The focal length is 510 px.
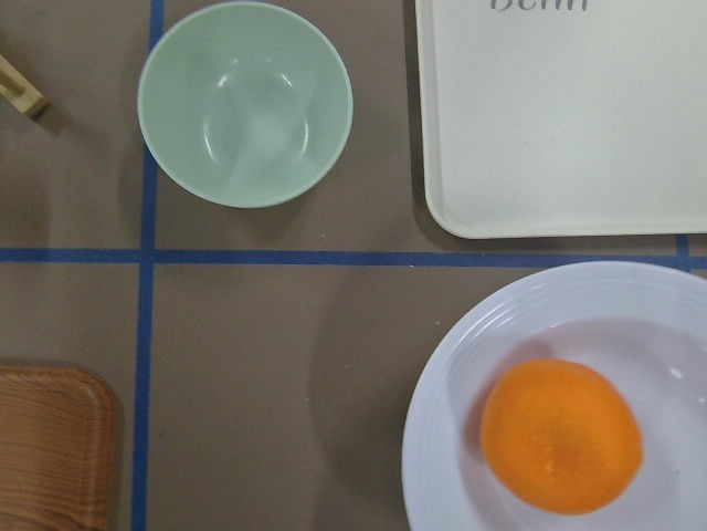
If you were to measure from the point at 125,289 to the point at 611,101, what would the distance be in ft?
1.182

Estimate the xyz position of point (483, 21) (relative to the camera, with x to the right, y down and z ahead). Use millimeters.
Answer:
(92, -175, 365)

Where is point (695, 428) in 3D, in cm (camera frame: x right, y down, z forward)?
(21.2, 10.0, 31.7)

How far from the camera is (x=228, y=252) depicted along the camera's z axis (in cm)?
34.7

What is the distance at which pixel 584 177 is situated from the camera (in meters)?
0.356

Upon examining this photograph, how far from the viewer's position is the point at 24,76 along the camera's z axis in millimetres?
357

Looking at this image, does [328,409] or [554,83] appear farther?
[554,83]

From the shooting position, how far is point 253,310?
0.344 meters

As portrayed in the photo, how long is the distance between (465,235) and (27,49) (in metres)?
0.334

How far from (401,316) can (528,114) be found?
0.167 metres

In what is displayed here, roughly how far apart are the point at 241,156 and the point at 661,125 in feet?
0.962

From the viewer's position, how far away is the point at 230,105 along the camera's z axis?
0.341 meters

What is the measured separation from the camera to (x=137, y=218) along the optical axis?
0.348 metres

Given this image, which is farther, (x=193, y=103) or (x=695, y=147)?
(x=695, y=147)

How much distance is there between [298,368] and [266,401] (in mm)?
30

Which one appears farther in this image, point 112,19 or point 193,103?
point 112,19

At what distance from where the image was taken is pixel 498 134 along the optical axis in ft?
1.171

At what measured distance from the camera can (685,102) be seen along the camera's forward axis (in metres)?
0.362

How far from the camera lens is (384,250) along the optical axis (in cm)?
35.0

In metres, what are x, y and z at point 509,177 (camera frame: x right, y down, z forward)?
(0.108, -0.062, 0.354)

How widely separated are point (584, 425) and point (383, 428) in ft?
0.404
